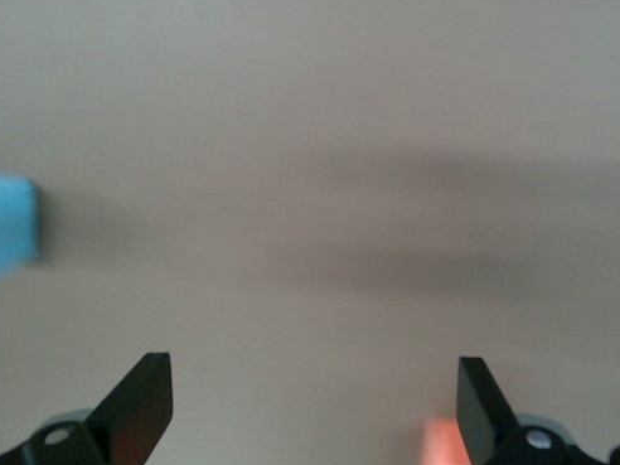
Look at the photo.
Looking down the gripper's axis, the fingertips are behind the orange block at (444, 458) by 0.240 m.
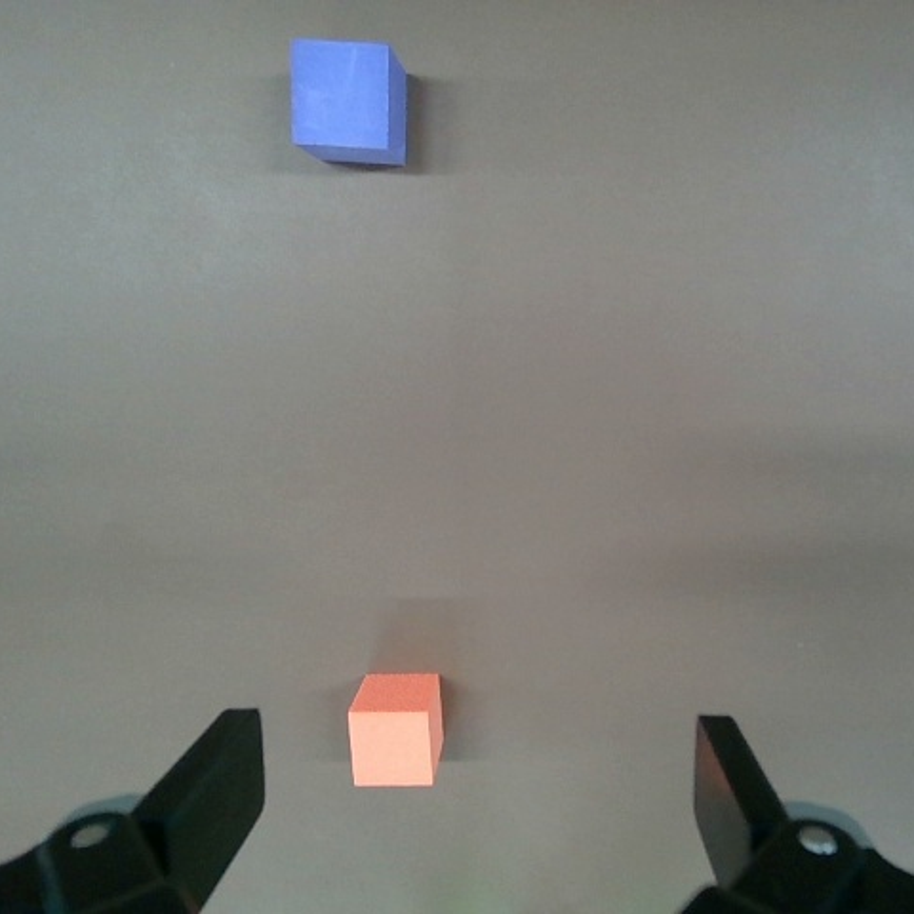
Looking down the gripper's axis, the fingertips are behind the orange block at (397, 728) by 0.360 m.
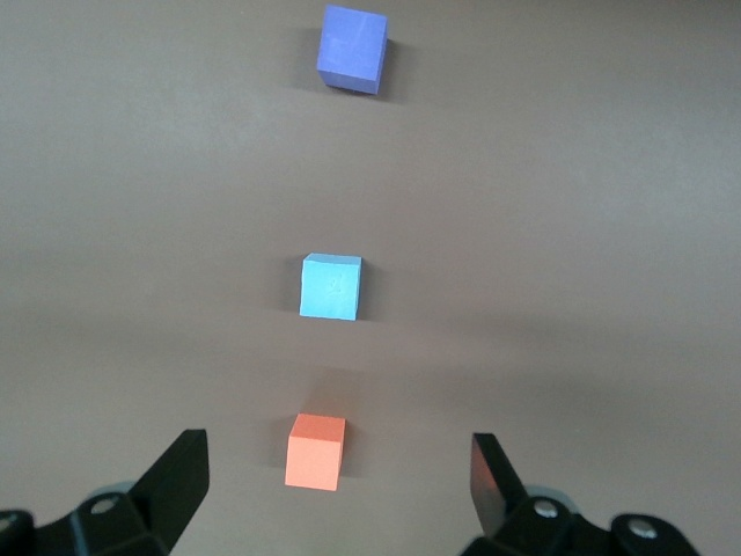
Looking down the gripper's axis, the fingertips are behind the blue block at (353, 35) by 0.300 m.
